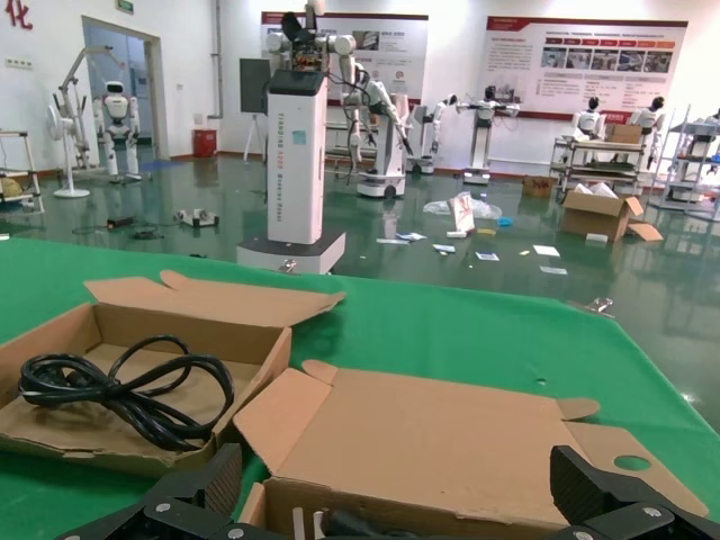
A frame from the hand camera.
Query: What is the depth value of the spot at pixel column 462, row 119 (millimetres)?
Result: Approximately 6432 mm.
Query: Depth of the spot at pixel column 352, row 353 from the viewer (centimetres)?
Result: I'd estimate 55.5 cm.
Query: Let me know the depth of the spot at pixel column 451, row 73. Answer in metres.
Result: I'd estimate 6.340 m.
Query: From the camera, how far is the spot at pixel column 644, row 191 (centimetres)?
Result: 616.1 cm, roughly.
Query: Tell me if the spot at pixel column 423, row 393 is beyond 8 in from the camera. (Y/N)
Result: Y.
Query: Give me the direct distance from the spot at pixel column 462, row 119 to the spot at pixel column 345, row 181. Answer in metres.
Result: It's about 1.974 m.
